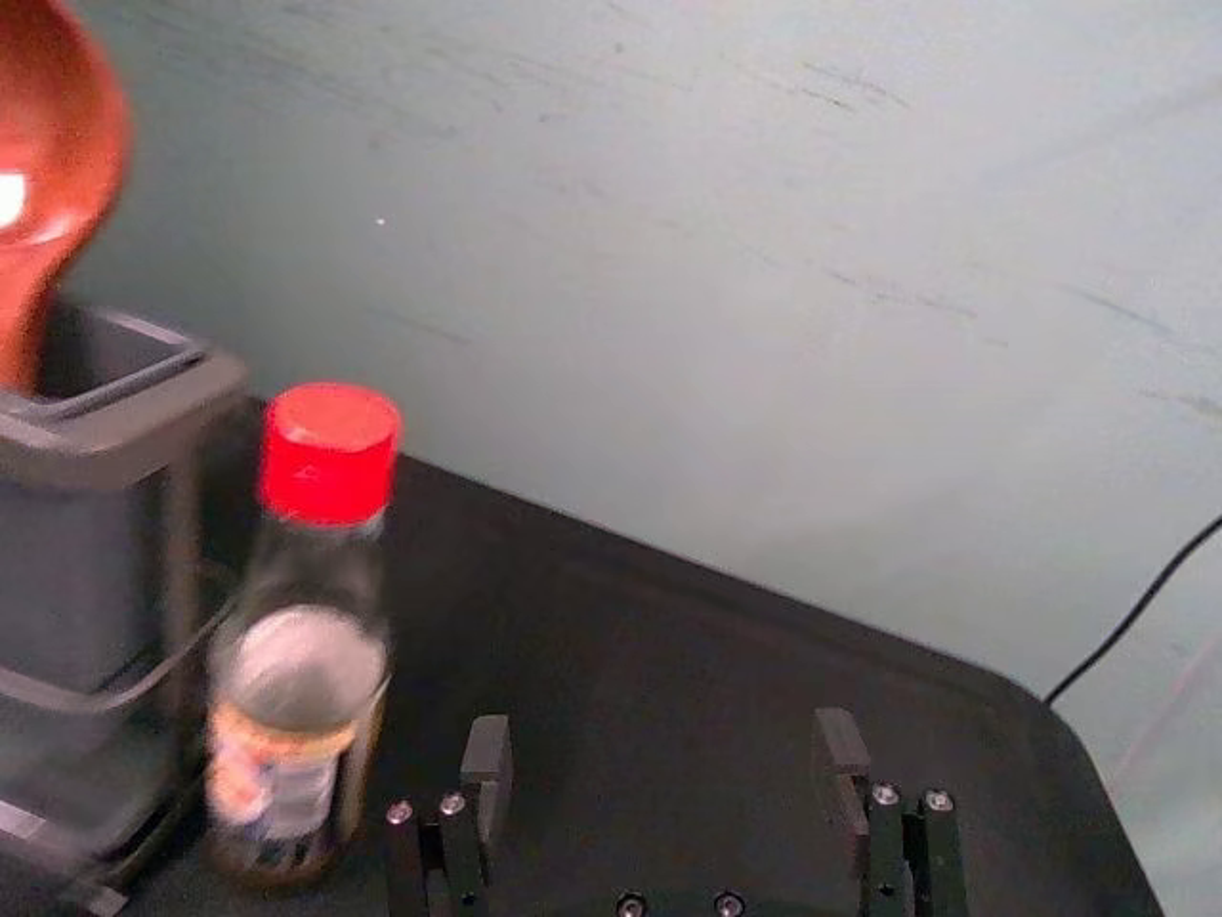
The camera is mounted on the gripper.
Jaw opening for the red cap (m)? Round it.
I'd estimate 0.03 metres.

